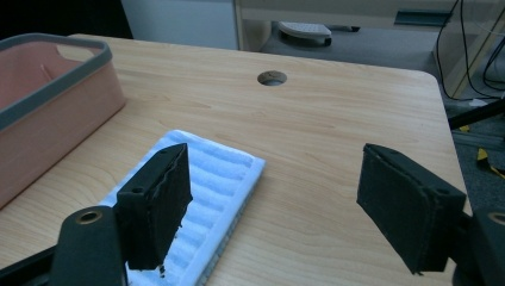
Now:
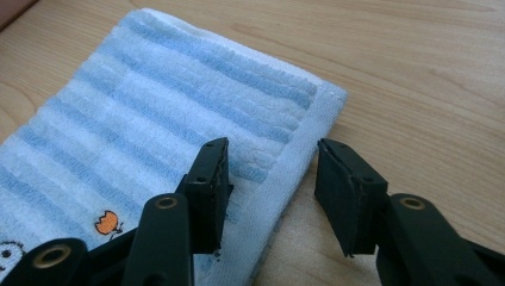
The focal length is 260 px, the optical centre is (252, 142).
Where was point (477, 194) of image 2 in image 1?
[319, 200]
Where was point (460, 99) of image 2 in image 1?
[317, 164]
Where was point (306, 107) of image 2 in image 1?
[249, 167]
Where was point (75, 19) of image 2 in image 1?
[129, 132]
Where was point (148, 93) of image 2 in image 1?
hidden
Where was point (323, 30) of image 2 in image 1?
[260, 136]
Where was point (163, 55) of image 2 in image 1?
hidden
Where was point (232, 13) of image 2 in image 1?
[216, 129]
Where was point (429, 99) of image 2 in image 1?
[304, 165]
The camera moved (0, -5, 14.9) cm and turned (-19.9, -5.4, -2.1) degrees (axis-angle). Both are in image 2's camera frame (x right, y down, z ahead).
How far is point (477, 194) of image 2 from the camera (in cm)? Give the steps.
In image 1: (319, 200)
Lens distortion: small
Corrected for the turn = (319, 200) rotated by (19.9, 5.4, 2.1) degrees = (344, 112)
Parallax in x = 344 - 477 = -133 px
Pixels from centre = 344 - 252 = 92 px
Depth = (focal length * move right - pixels from centre * move ahead) / parallax = (260 * 0 - 92 * 14.9) / (-133) = (0 - 1370.8) / (-133) = -1370.8 / (-133) = 10.3 cm
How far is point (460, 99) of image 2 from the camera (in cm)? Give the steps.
In image 1: (317, 164)
Lens distortion: small
Corrected for the turn = (317, 164) rotated by (19.9, 5.4, 2.1) degrees = (347, 74)
Parallax in x = 347 - 460 = -113 px
Pixels from centre = 347 - 252 = 95 px
Depth = (focal length * move right - pixels from centre * move ahead) / parallax = (260 * 0 - 95 * 14.9) / (-113) = (0 - 1415.5) / (-113) = -1415.5 / (-113) = 12.5 cm
